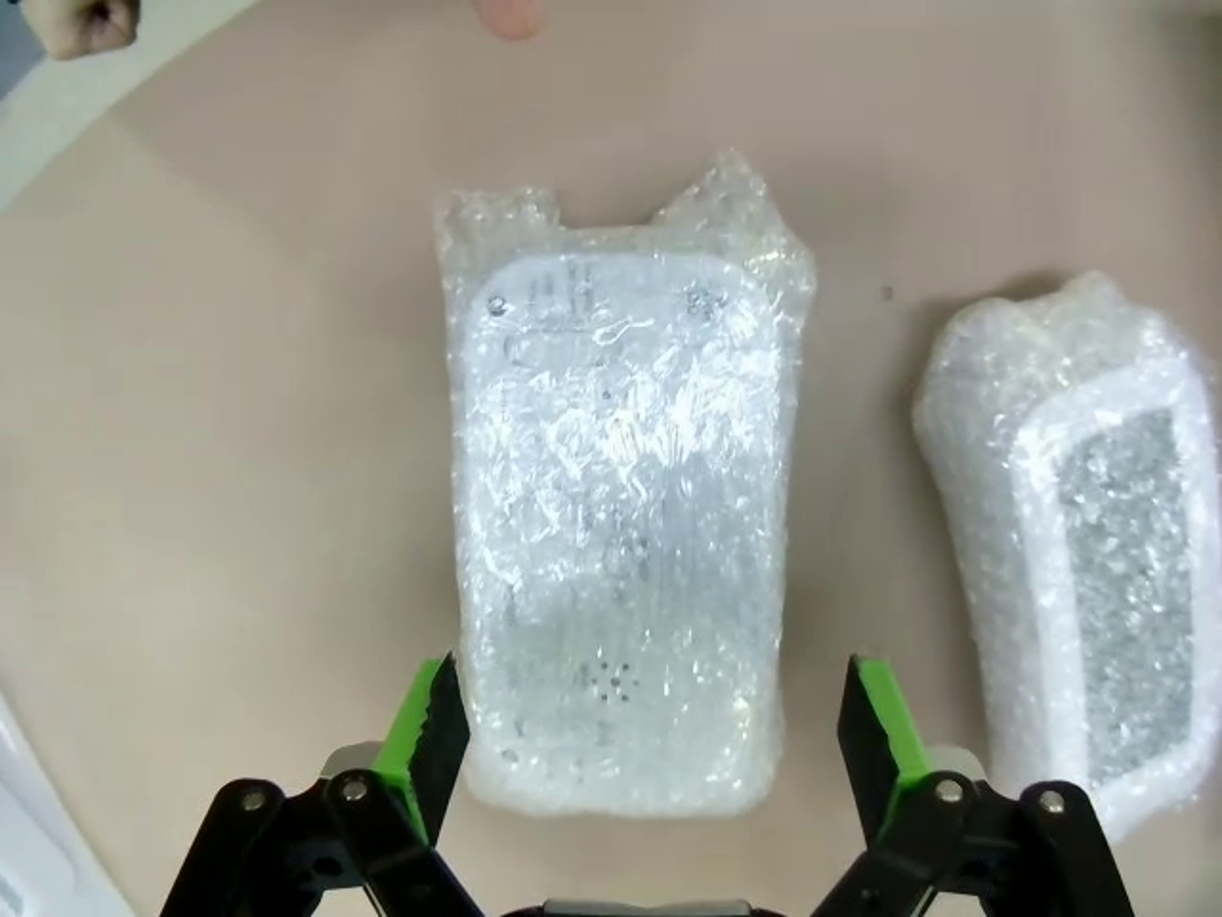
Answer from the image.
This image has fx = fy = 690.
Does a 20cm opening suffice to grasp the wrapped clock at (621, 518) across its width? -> yes
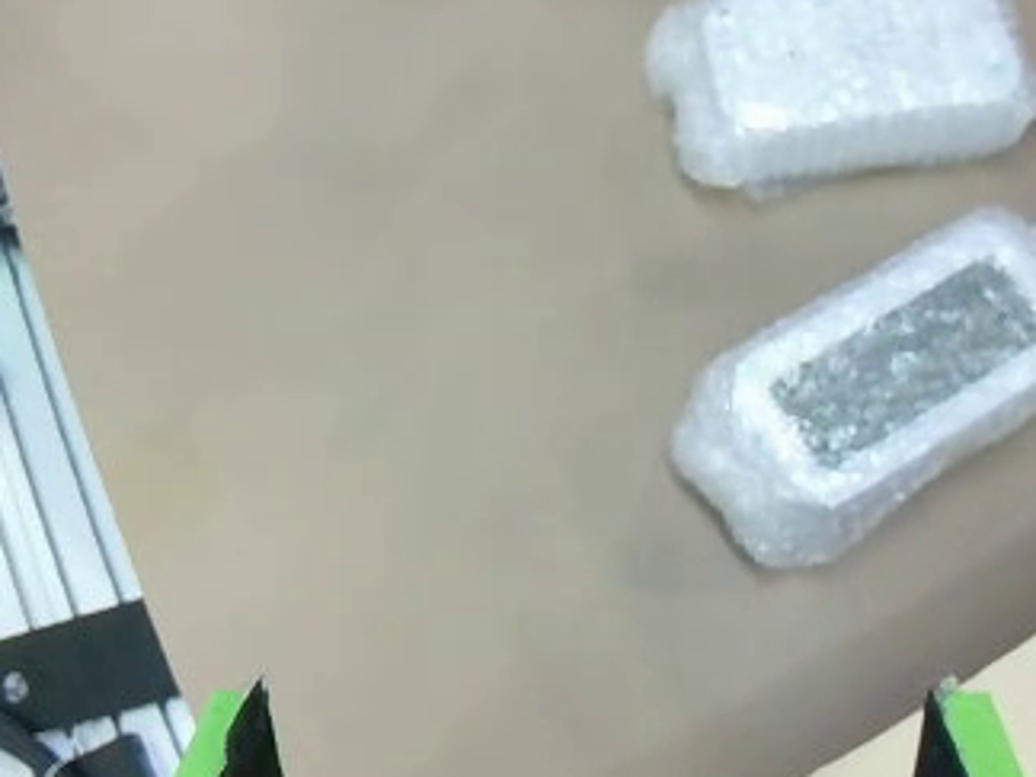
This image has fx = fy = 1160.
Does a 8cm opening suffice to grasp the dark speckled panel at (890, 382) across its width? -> yes
